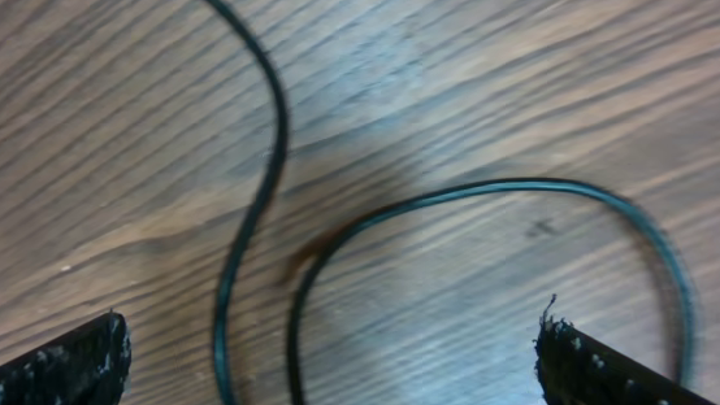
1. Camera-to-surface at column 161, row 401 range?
6.3 inches
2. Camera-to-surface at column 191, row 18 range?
5.8 inches
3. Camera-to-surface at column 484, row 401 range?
6.4 inches
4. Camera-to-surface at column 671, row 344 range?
6.4 inches
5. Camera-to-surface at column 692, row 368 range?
6.4 inches
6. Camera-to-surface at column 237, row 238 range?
6.1 inches
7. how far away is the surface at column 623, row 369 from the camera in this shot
2.9 inches
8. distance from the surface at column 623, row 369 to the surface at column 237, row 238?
4.8 inches
